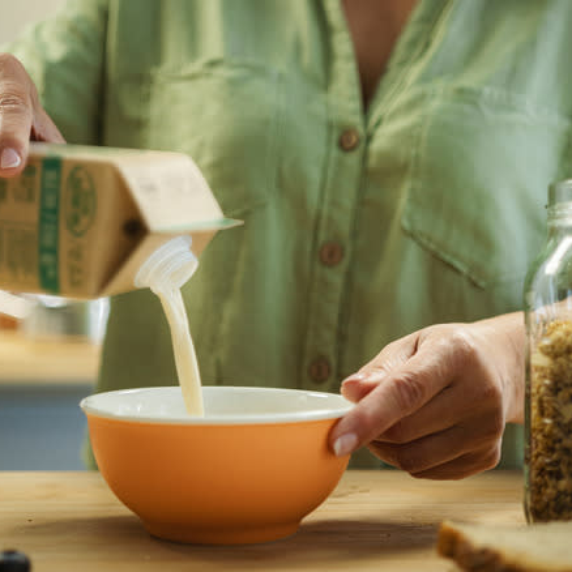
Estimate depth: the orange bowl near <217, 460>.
768 millimetres.
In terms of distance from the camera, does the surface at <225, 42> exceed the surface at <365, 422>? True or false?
True.
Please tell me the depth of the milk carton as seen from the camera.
771 millimetres.
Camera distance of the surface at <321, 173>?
1106 millimetres.
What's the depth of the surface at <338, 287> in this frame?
1113 millimetres.
